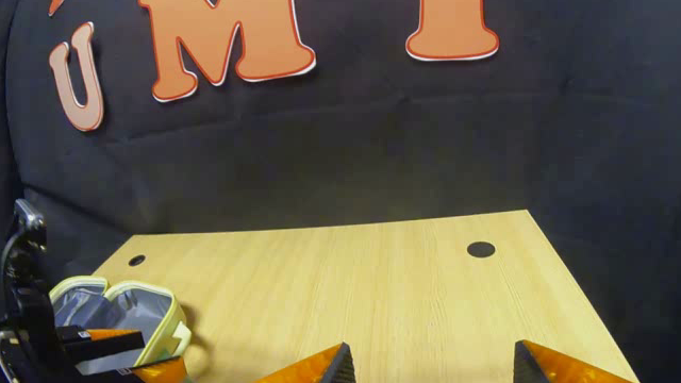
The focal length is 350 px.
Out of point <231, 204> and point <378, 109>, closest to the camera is point <378, 109>.
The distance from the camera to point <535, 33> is 0.462 m.
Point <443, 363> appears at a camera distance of 0.372 m.
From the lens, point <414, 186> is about 0.680 m away.
